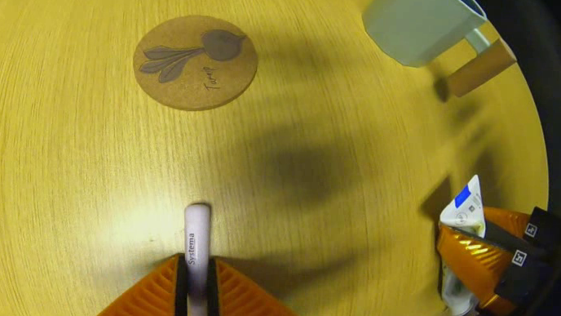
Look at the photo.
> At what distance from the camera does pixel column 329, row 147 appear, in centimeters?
~16.6 cm.
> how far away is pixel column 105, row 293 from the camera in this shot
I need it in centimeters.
~11.0 cm.
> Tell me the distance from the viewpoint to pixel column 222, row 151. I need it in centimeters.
~14.5 cm.
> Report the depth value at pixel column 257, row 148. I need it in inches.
~6.0 in.
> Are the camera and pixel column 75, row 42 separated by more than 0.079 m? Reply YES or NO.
YES.
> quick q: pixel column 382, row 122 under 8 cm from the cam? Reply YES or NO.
NO.
